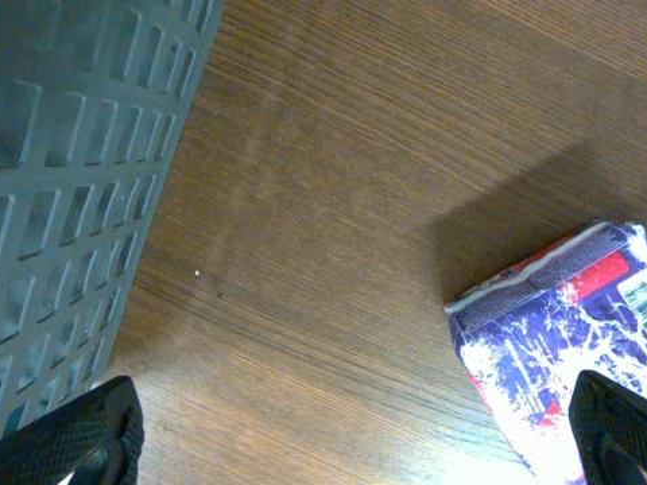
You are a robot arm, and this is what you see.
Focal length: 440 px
Q1. Please report the distance between the lens and the surface at (179,205). [centimetres] A rough figure will do.
A1. 31

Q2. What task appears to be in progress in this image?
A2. The gripper may be moving an item between the table and the container, although the single image does not confirm this.

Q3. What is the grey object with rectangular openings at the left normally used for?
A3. It appears to be a plastic basket, which is normally used for holding and storing items.

Q4. which one is more distant the purple packet at (600,352) or the surface at (138,249)
A4. surface at (138,249)

Q5. What distance separates the surface at (196,167) from the camera (centimetres)? A rough figure will do.
A5. 30

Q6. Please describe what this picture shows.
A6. The picture shows a brown wood-grain surface with part of a grey slotted plastic container at the left, a purple, white and red packet at the lower right, and two black gripper fingertips at the bottom corners.

